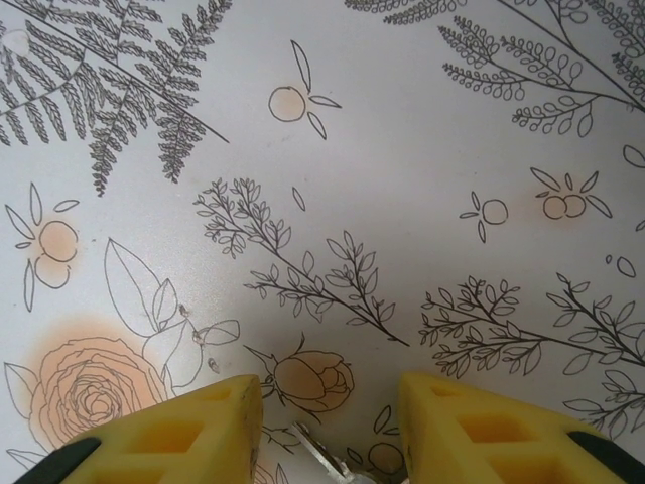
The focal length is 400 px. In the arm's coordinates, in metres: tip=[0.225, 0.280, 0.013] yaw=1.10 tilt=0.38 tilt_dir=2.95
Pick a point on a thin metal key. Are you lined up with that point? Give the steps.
Thin metal key: at (334, 462)
Spot straight below the gripper: (330, 389)
Offset right in the picture ≈ 0.001 m
Offset up in the picture ≈ -0.019 m
Picture right, in the arm's axes = (cos(yaw), sin(yaw)) = (cos(1.10), sin(1.10)) = (0.454, 0.891)
Picture up, in the arm's axes = (-sin(yaw), cos(yaw)) = (-0.891, 0.454)
Move = offset right × picture right + offset up × picture up = 0.001 × (0.454, 0.891) + (-0.019) × (-0.891, 0.454) = (0.017, -0.008) m
Goal = tip + move = (0.225, 0.280) + (0.017, -0.008) = (0.242, 0.272) m
Length of the move = √(0.017² + (-0.008)²) = 0.019 m
Lined up (within 0.02 m)? 0.019 < 0.02, so yes
